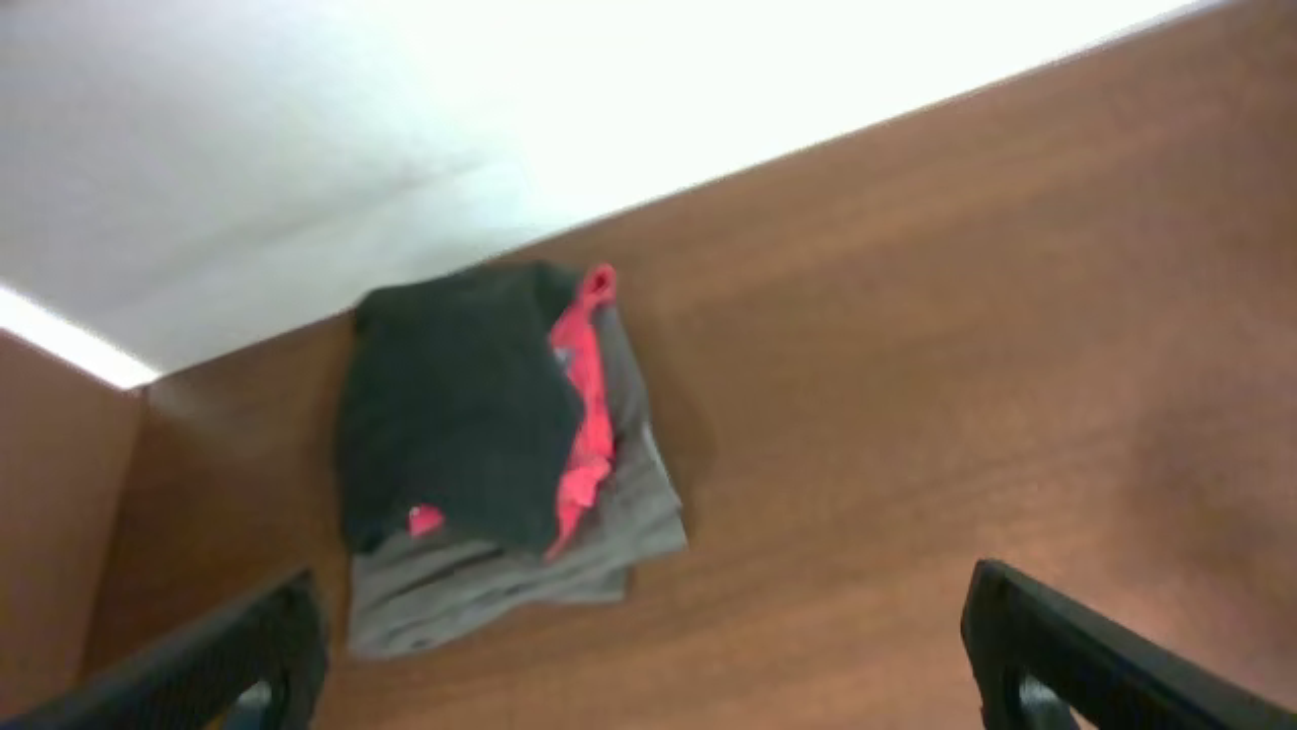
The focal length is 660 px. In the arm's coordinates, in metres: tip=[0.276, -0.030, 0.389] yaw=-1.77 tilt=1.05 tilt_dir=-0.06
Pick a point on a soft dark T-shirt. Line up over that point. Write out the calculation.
Soft dark T-shirt: at (456, 406)
Going straight down, the gripper lands: below the image
Error right in the image ≈ -0.211 m
Error up in the image ≈ 0.209 m
Image right, in the arm's axes = (cos(yaw), sin(yaw)) = (cos(-1.77), sin(-1.77)) = (-0.198, -0.980)
Image up, in the arm's axes = (-sin(yaw), cos(yaw)) = (0.980, -0.198)
Move = error right · image right + error up · image up = -0.211 · (-0.198, -0.980) + 0.209 · (0.980, -0.198) = (0.247, 0.165) m
Goal = tip + move = (0.276, -0.030) + (0.247, 0.165) = (0.523, 0.135) m
Length of the move = √(0.247² + 0.165²) = 0.297 m
Already lined up (within 0.02 m)? 0.297 ≥ 0.02, so no
